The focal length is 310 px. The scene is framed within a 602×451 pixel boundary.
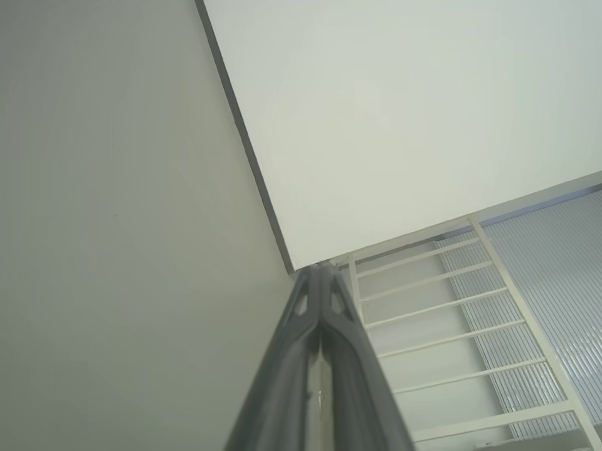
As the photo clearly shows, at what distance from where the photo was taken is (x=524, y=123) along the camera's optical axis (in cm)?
94.5

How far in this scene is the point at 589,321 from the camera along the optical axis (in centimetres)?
101.9

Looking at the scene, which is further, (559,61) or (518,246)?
(518,246)

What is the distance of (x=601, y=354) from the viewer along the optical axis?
3.142ft

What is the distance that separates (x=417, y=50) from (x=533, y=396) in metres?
1.260

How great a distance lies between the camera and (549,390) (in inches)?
38.49

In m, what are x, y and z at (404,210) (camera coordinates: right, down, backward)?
(0.392, -0.055, -1.119)

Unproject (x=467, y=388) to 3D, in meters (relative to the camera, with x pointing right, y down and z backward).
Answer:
(0.635, 0.625, -1.109)

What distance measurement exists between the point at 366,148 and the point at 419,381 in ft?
3.114

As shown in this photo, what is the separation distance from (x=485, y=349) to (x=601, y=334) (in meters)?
0.408

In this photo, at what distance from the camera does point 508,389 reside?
1.041m

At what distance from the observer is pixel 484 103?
0.947 meters

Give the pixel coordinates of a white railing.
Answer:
(453, 337)

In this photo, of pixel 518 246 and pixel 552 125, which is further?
pixel 518 246

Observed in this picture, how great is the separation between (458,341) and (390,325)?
0.288m

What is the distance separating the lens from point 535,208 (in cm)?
130.4

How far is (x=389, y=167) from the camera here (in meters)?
1.092
